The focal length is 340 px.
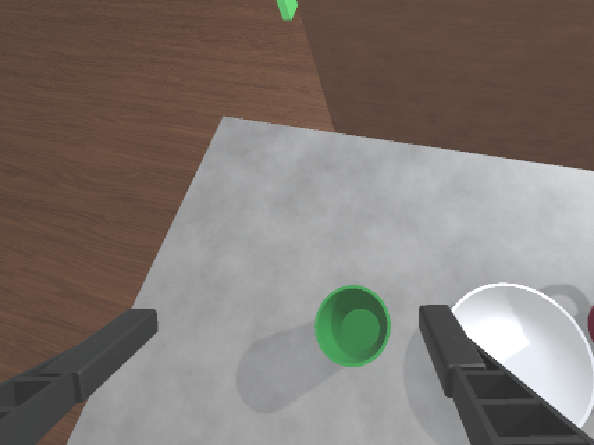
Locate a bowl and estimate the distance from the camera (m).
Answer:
(533, 344), 0.323 m

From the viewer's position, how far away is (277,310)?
0.415m

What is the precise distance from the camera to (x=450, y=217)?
389mm

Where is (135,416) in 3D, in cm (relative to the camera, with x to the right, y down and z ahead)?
(-16.2, 20.1, 42.3)

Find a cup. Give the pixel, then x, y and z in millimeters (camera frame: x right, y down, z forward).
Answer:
[352, 326], at (67, 110, 381)

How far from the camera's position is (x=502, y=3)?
0.519 m

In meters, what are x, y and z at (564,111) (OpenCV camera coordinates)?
(0.634, -0.263, 0.688)

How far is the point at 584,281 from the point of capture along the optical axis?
0.327 m

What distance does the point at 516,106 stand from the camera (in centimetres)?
72.6

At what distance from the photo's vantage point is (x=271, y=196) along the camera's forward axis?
467 millimetres

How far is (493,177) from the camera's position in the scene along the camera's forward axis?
389 mm

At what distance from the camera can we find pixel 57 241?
1667 millimetres
